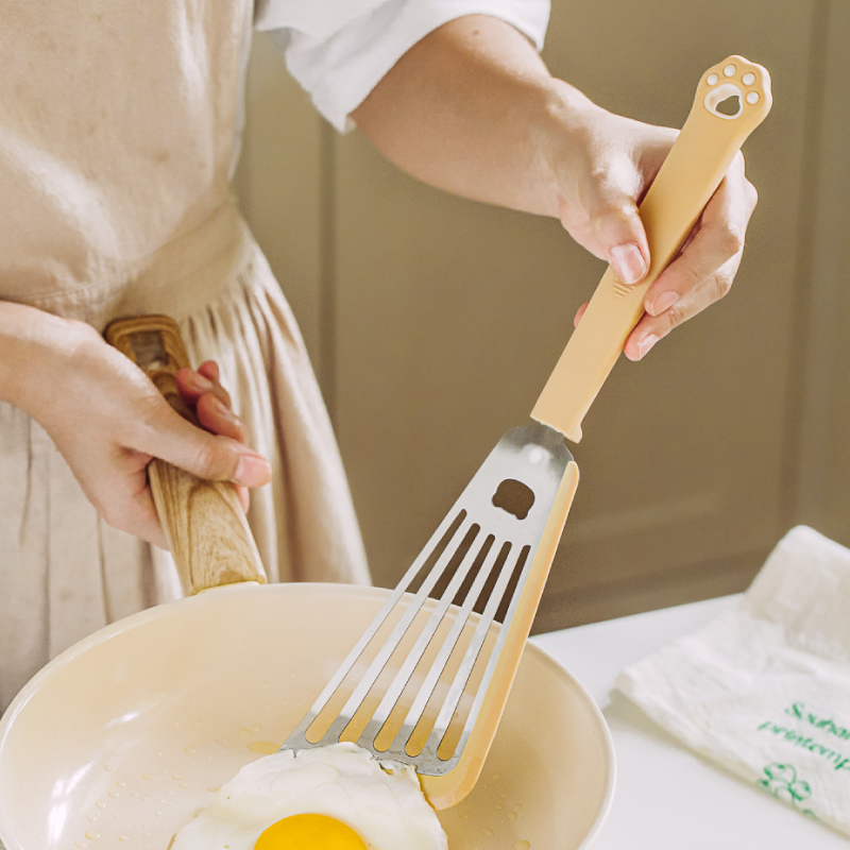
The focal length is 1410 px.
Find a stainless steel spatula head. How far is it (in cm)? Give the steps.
Pixel: (445, 630)
Edge pixels: (369, 748), (554, 432)
Size in pixels = √((554 − 369)² + (748 − 432)²) = 366 px
Real size ≈ 13.3 cm
Depth = focal length × real size ÷ size in pixels = 1410 × 13.3 ÷ 366 = 51.2 cm
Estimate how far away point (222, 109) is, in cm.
70.0
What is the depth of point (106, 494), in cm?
63.0
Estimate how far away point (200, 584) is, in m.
0.54
